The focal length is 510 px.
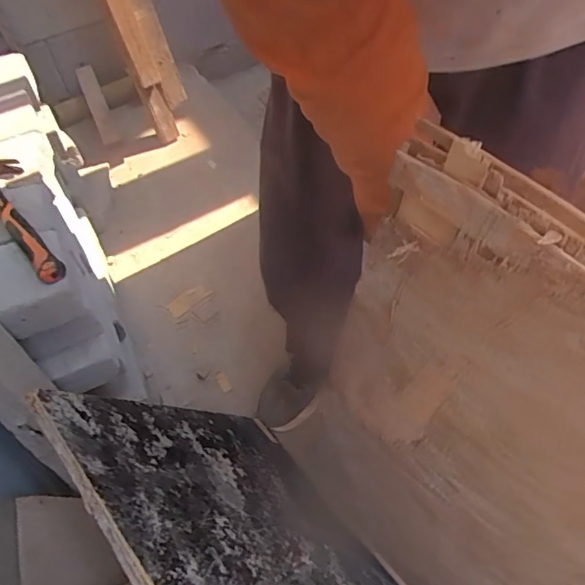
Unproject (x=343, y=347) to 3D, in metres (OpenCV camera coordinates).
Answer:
(0.058, 0.063, 0.583)

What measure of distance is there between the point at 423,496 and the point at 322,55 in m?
0.511

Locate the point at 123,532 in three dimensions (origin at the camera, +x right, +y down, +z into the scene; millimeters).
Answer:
(-146, 209, 434)

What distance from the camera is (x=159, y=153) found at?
5.308ft

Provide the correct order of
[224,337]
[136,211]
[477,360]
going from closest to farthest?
1. [477,360]
2. [224,337]
3. [136,211]

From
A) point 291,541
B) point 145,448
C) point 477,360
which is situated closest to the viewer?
point 477,360

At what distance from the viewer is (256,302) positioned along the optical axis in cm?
124.7

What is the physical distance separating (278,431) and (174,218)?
762mm

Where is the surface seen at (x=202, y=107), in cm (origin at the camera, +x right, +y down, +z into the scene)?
(-30.0, -61.1, 174.3)

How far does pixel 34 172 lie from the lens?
3.066ft

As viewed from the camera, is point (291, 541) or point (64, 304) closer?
point (291, 541)

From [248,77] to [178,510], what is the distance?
1.750m

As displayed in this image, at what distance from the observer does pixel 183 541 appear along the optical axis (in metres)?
0.486

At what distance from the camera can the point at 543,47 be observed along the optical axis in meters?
0.488

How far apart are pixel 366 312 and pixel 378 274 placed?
0.172 ft

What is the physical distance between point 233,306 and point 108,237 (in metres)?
0.387

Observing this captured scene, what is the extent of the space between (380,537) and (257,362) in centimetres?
46.2

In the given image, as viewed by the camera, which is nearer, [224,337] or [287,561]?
[287,561]

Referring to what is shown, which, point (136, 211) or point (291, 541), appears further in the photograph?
point (136, 211)

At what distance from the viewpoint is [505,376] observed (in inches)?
16.28

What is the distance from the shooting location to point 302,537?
684 mm

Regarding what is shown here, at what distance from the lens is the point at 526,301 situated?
35.7cm

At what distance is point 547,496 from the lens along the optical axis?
0.446 meters
